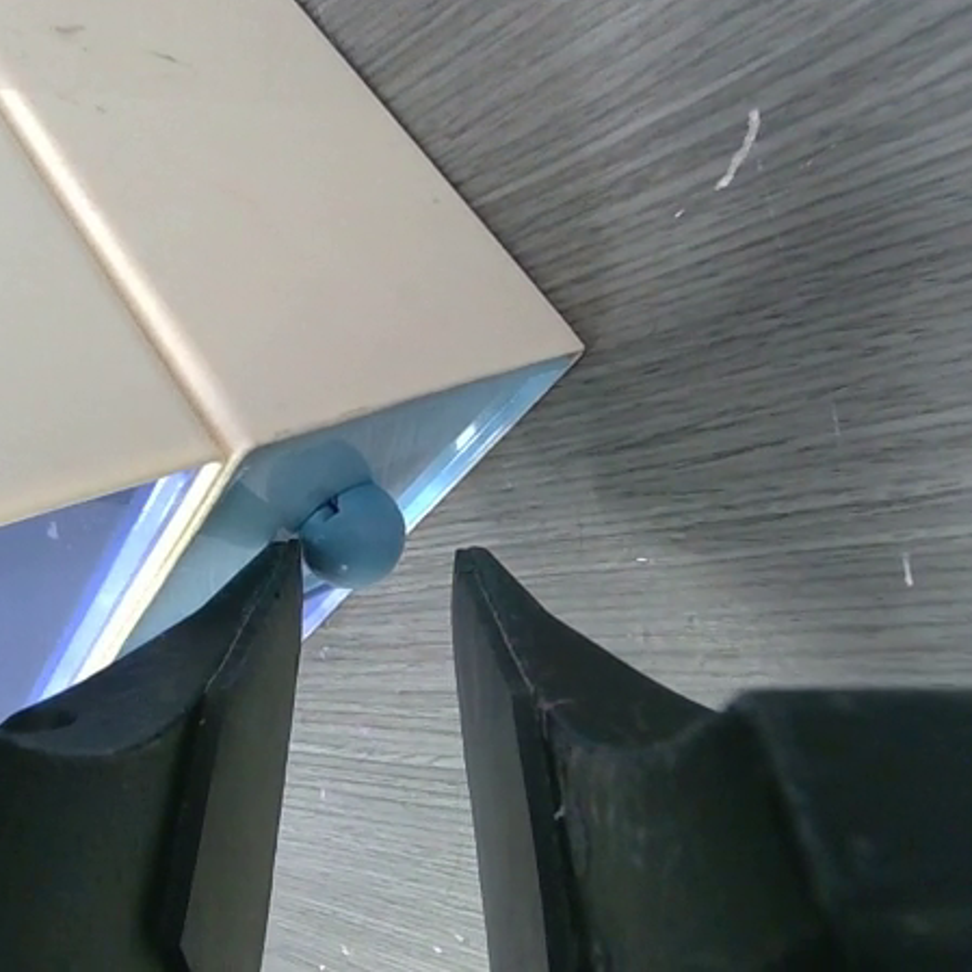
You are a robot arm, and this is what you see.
How far is the fingertip position from the round knob at [351, 537]? Tell me briefly.
=> Something like 0.01 m.
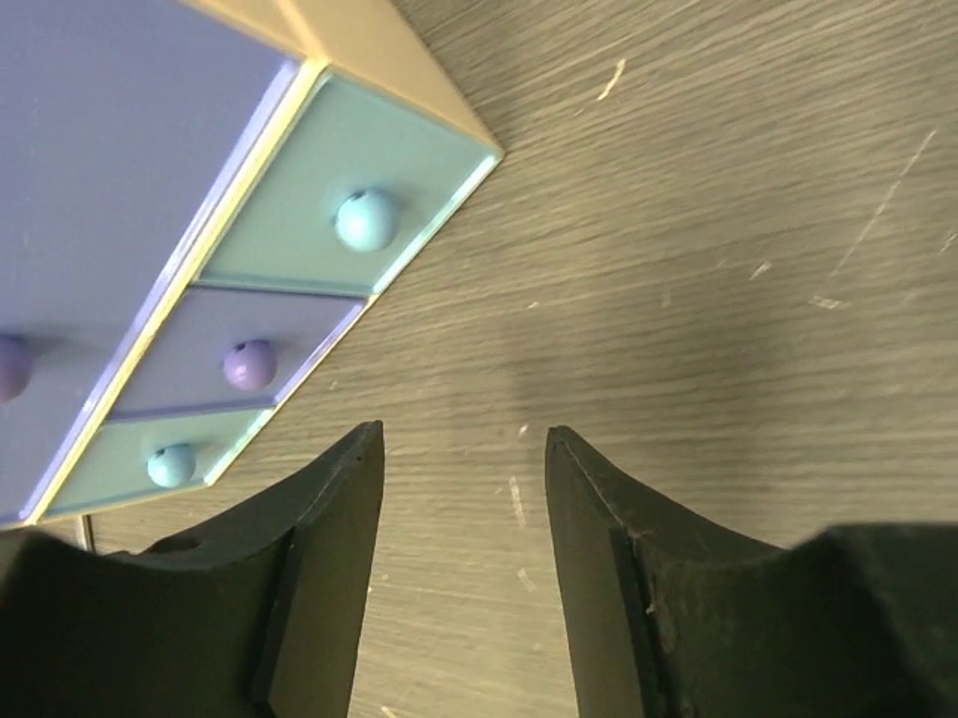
How far is the fingertip position from the light blue knob at [171, 467]? Tell me briefly.
=> Something like 0.16 m.
